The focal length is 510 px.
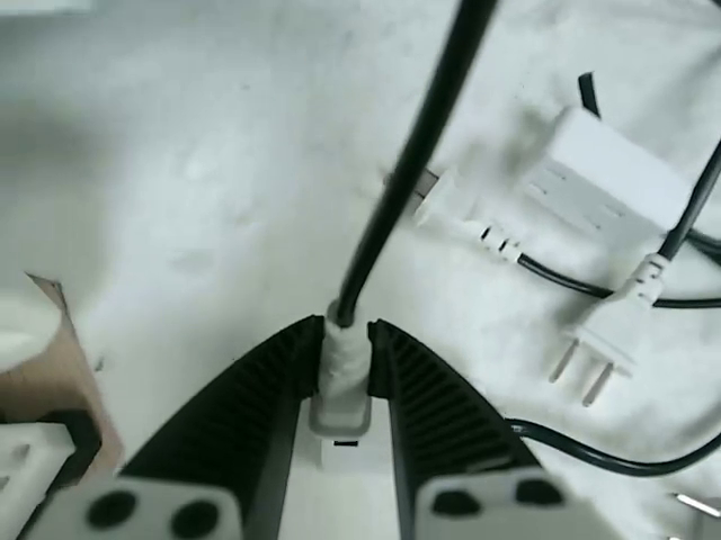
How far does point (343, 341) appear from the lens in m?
0.124

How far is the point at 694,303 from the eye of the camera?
0.170 m

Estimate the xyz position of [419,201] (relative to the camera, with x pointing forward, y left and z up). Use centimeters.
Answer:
(17.5, -2.2, 2.1)

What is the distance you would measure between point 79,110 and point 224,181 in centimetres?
6.8

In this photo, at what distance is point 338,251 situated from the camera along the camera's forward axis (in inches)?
7.13

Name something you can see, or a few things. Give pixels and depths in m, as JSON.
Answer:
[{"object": "white two-prong plug", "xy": [339, 377], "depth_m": 0.125}, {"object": "white outlet block", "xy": [614, 169], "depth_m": 0.158}, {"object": "loose plug", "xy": [445, 197], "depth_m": 0.171}]

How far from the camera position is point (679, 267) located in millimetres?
178

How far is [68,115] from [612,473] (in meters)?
0.231

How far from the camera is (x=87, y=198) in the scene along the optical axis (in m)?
0.190

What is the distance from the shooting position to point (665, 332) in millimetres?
171

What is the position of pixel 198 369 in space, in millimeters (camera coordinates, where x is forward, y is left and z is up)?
(169, 51, -35)

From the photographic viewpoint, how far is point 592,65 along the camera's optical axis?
20.7 centimetres

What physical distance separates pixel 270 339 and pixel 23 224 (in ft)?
0.404

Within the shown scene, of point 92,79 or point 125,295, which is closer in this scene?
point 125,295

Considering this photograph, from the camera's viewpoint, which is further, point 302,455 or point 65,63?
point 65,63

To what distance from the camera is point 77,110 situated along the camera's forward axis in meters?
0.202

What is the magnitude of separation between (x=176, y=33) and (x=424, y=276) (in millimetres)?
144

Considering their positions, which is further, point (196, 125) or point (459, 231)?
point (196, 125)
